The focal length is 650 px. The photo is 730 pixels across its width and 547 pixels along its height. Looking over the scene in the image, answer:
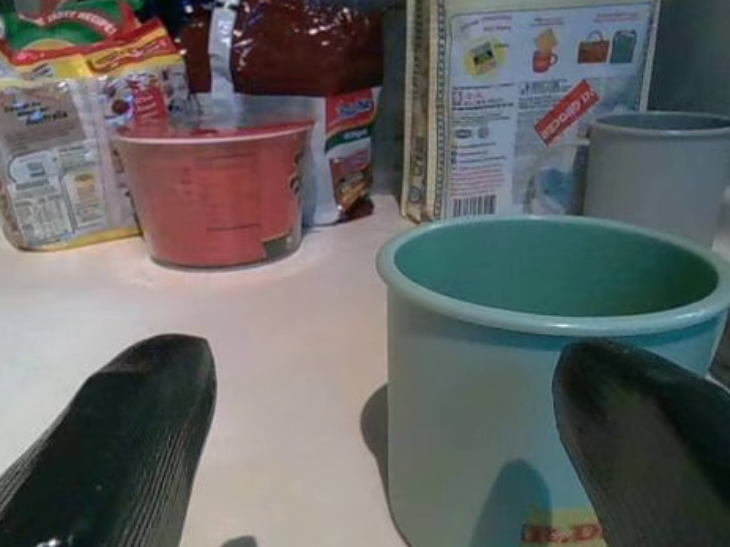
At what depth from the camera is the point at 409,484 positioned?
0.173 metres

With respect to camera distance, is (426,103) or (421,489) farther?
(426,103)

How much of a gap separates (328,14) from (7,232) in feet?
0.930

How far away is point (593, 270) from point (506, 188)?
0.258 meters

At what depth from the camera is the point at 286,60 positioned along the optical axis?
45.7cm

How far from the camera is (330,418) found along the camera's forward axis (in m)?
0.241

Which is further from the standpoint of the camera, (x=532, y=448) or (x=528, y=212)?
(x=528, y=212)

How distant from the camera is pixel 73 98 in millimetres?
424

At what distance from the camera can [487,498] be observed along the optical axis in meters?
0.152

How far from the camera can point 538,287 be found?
203 mm

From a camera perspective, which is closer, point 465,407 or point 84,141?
point 465,407

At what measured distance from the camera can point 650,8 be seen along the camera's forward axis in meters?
0.412

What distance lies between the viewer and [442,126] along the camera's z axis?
42.7cm

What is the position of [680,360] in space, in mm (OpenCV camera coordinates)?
(68, 19, 138)

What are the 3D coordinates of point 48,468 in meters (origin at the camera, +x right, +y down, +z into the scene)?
(-0.032, 0.020, 0.061)

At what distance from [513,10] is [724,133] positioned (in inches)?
5.59

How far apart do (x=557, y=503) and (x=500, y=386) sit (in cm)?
3.3

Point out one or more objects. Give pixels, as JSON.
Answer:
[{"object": "green mug", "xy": [546, 398]}]
